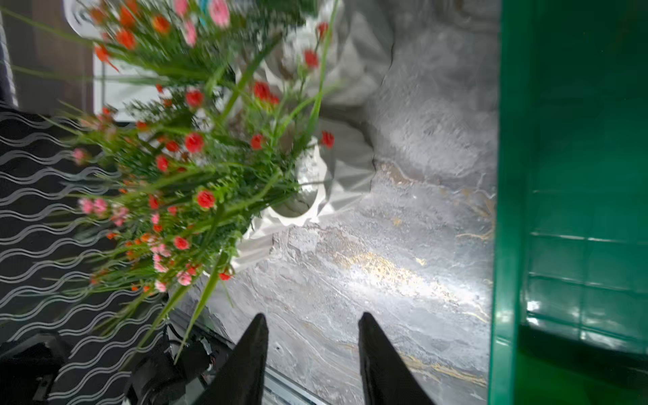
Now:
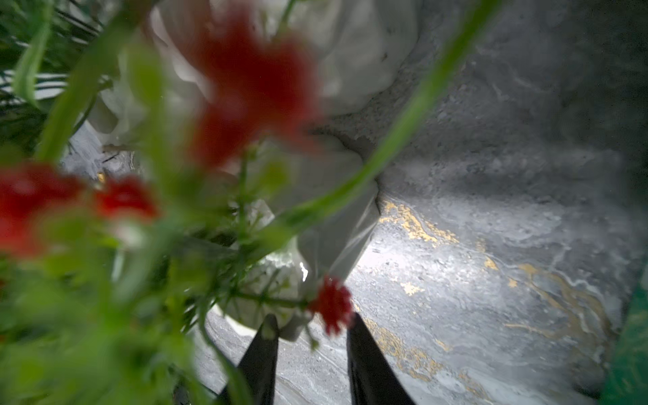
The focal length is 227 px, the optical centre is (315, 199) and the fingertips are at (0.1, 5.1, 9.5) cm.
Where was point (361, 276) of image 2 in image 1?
[364, 218]
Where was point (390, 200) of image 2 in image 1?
[381, 160]
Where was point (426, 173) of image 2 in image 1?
[401, 139]
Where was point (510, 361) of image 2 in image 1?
[462, 264]
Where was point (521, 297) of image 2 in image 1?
[463, 213]
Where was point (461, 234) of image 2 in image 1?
[424, 175]
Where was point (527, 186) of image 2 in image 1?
[456, 138]
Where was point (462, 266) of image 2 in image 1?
[426, 198]
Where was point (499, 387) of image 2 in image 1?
[458, 288]
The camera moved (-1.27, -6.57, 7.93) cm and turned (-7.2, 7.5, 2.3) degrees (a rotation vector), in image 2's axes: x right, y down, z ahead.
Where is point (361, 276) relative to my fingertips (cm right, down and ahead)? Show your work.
Same point in image 1: (364, 218)
Lens distortion: small
Corrected for the turn = (364, 218) rotated by (7.2, -7.5, -2.3) degrees = (334, 188)
Shift in y = 188 − 276 = -88 px
Pixels from centre = 188 − 199 = -11 px
Depth = (focal length × move down − pixels from centre × move ahead) / shift = (227 × (-6.57) − (-11) × 7.93) / (-88) = (-1491.39 − (-87.23)) / (-88) = -1404.16 / (-88) = 16.0 cm
Right of the camera ≈ 3.2 cm
Down from the camera ≈ 5.1 cm
From the fingertips = (right, down, depth) − fingertips = (3.2, 5.1, 16.0) − (0.1, 5.1, 9.5) = (3.1, 0.0, 6.5) cm
Would the fingertips close on that exact spot? no
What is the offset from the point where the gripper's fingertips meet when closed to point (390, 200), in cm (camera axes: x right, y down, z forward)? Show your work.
Same point in image 1: (381, 160)
Lens distortion: small
Corrected for the turn = (381, 160) rotated by (7.2, -7.5, -2.3) degrees = (349, 129)
Shift in y = 129 − 200 = -71 px
Pixels from centre = 129 − 199 = -70 px
Depth = (focal length × move down − pixels from centre × move ahead) / shift = (227 × (-6.57) − (-70) × 7.93) / (-71) = (-1491.39 − (-555.1)) / (-71) = -936.29 / (-71) = 13.2 cm
Right of the camera = (x − centre x) × depth / focal length = (390 − 315) × 13.2 / 227 = 4.4 cm
Down from the camera = (y − centre y) × depth / focal length = (200 − 199) × 13.2 / 227 = 0.1 cm
From the fingertips = (right, down, depth) − fingertips = (4.4, 0.1, 13.2) − (0.1, 5.1, 9.5) = (4.3, -5.0, 3.7) cm
Would the fingertips close on that exact spot? no
